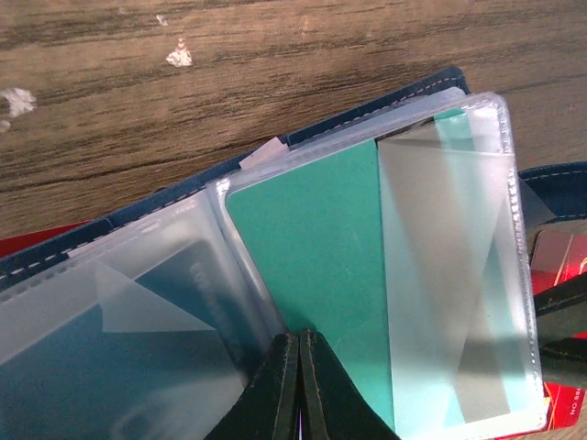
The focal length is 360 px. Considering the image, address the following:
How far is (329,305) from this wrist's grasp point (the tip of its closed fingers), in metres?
0.017

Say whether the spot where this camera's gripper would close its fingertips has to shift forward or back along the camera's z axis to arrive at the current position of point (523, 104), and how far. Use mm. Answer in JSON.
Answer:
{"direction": "forward", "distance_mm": 23}

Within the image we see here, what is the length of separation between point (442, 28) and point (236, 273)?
0.090 metres

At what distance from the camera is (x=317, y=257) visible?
0.084 meters

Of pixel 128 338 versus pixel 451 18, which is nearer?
pixel 128 338

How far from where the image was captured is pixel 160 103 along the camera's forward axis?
0.079 m

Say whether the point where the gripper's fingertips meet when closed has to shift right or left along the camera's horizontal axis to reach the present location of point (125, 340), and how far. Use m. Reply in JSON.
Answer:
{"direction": "left", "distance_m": 0.034}

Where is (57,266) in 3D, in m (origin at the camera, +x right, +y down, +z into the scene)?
(-0.043, 0.008, 0.064)

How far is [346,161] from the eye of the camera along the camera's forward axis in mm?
77

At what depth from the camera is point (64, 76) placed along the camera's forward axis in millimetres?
72

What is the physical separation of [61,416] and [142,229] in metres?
0.035

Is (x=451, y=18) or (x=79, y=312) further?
(x=451, y=18)

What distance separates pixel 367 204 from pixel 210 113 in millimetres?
42

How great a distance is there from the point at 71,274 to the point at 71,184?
0.076 ft

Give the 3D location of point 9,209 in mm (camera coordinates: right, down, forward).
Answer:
(-59, -3, 73)

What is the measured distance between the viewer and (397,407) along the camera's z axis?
0.099m

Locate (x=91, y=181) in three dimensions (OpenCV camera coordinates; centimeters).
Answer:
(-4.5, -0.9, 7.7)

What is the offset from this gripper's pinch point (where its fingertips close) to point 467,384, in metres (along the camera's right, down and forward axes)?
(0.046, 0.009, 0.002)

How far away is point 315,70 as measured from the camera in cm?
9.1

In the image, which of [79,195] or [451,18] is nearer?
[79,195]

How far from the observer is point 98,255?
0.066 meters

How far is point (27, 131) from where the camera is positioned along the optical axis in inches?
2.82

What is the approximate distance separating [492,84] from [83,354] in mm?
130

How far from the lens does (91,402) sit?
0.065m
